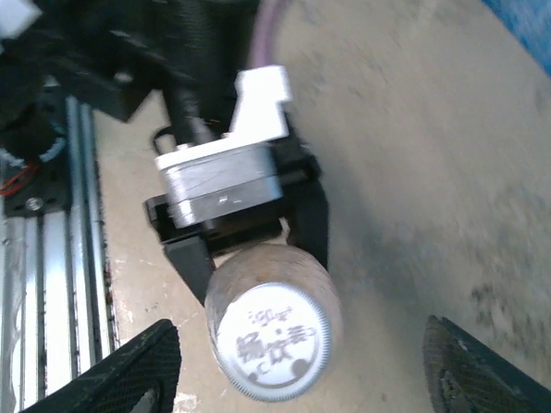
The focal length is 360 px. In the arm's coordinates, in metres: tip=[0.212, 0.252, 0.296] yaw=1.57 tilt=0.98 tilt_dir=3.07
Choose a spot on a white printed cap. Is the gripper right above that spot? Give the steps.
White printed cap: at (273, 343)
Where the gripper would land: (301, 336)
Error right in the image ~ -0.008 m
Error up in the image ~ -0.003 m
Image right, in the arm's axes = (cos(yaw), sin(yaw)) = (cos(1.57), sin(1.57)) = (0.001, 1.000)
Image up, in the arm's axes = (-sin(yaw), cos(yaw)) = (-1.000, 0.001)
Move = error right * image right + error up * image up = -0.008 * (0.001, 1.000) + (-0.003) * (-1.000, 0.001) = (0.003, -0.008) m
Goal = tip + move = (0.212, 0.252) + (0.003, -0.008) = (0.215, 0.244) m
Length of the move = sqrt(0.003**2 + (-0.008)**2) = 0.009 m
Lined up (within 0.02 m)? 0.009 < 0.02, so yes
